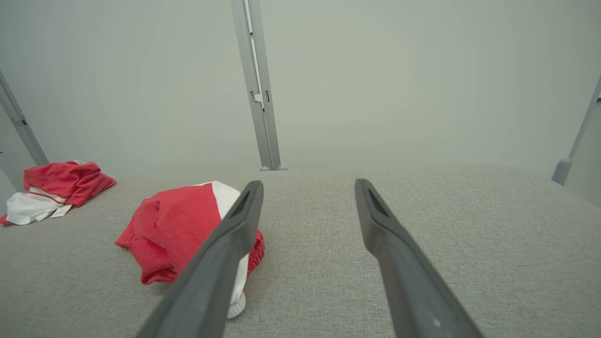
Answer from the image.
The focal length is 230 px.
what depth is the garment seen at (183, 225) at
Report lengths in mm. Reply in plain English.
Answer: Close to 208 mm.
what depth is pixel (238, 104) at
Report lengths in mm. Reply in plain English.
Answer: Close to 758 mm.
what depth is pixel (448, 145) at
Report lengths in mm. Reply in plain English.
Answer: Close to 733 mm.
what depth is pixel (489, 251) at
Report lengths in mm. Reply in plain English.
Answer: Close to 254 mm.
